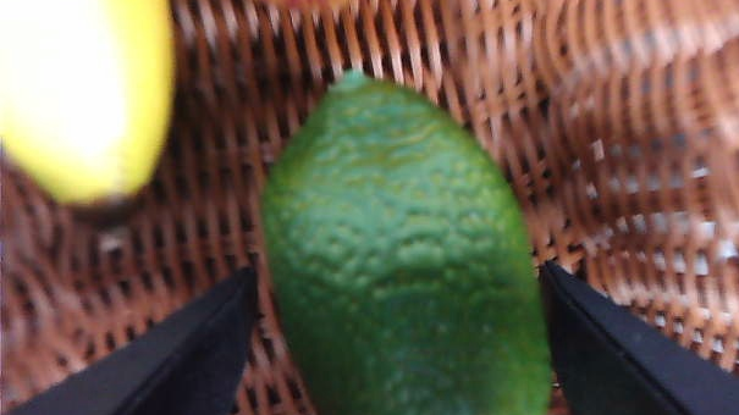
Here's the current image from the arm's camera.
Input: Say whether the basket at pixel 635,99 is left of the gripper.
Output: No
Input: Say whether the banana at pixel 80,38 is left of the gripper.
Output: Yes
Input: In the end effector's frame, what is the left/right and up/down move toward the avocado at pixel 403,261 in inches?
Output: Left by 0.0 inches; up by 0.7 inches
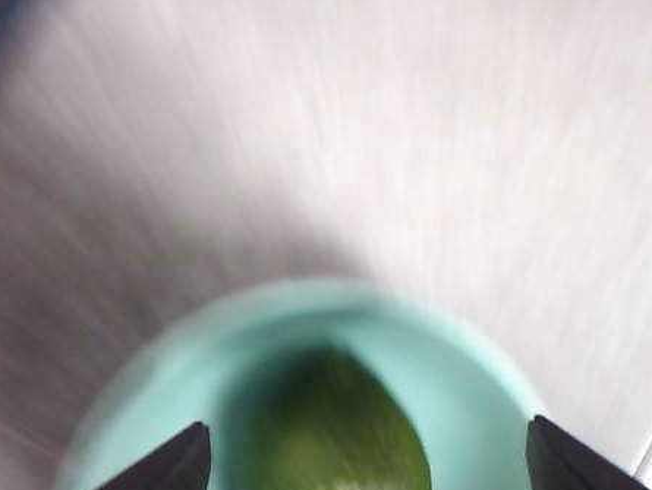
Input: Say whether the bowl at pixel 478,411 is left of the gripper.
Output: No
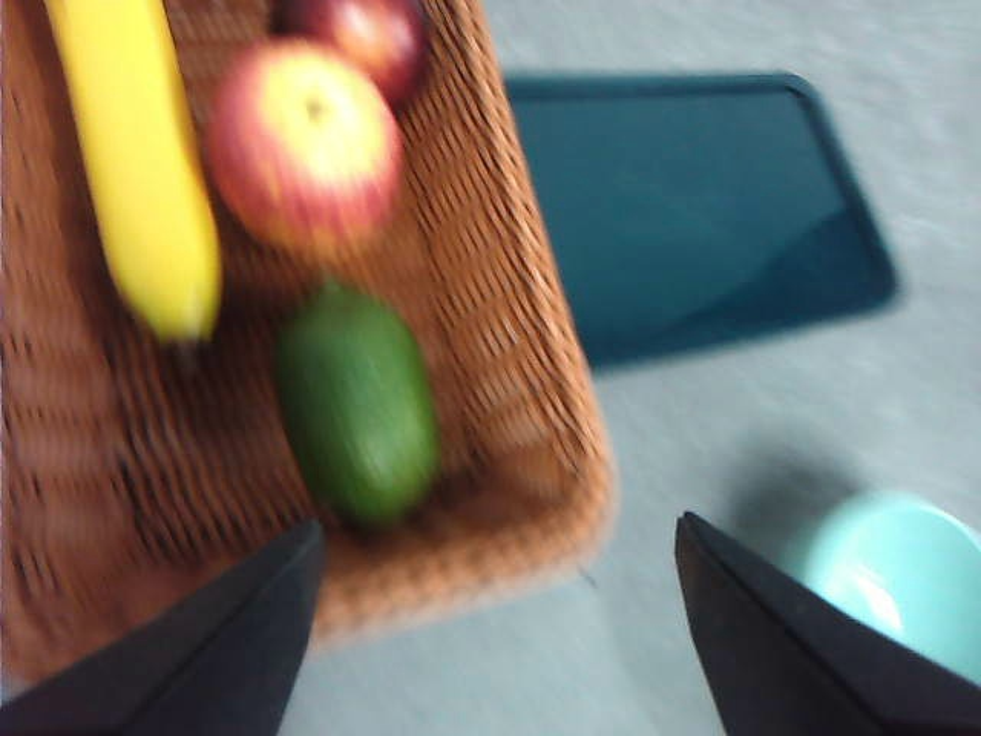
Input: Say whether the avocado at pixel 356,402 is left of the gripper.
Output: Yes
